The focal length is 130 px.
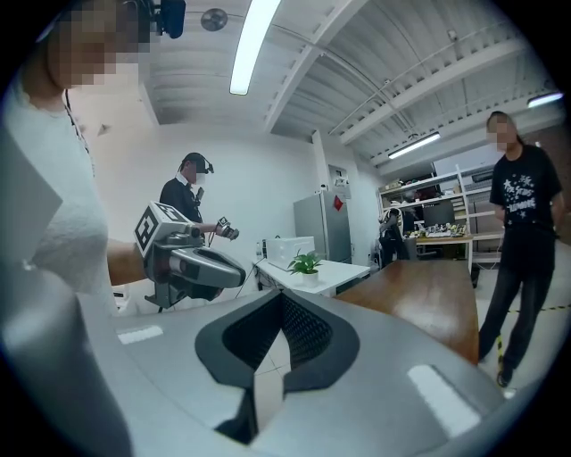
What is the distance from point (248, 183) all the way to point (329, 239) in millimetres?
1270

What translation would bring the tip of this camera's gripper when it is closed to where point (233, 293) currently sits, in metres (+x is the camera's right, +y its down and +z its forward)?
(-0.628, 0.751, 1.429)

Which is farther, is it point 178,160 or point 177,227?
point 178,160

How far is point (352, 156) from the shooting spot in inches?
97.24

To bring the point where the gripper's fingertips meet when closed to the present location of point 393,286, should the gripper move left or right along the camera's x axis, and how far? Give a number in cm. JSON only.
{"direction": "right", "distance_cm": 58.9}

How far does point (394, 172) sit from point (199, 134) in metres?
4.437

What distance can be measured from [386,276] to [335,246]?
780 millimetres

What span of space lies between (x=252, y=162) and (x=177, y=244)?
1938 millimetres

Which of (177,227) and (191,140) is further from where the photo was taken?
(191,140)

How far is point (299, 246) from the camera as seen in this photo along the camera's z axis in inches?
44.04

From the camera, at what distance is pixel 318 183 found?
2.241 metres

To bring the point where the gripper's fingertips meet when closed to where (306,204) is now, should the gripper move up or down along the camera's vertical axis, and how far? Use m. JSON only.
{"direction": "up", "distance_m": 0.356}

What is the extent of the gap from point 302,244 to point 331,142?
86.94 inches

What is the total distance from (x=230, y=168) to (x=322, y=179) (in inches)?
57.45

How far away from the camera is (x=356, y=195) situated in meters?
2.366

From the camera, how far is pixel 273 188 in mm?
1901

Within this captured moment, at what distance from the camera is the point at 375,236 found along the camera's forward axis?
2750 millimetres

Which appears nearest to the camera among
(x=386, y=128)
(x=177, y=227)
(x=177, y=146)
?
(x=177, y=227)

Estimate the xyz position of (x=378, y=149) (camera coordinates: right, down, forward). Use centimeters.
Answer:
(230.3, -193.2, 265.1)

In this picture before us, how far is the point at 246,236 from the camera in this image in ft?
5.524

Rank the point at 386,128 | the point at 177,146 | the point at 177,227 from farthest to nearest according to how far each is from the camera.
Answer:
the point at 386,128 → the point at 177,146 → the point at 177,227

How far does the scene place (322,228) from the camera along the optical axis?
1483mm

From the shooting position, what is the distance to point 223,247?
61.26 inches

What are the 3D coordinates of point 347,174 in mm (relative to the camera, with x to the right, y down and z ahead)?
(1177, -1010, 2308)

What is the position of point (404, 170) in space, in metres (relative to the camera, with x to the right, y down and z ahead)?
(3.192, -1.531, 2.750)

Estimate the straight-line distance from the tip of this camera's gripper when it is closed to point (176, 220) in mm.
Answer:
204
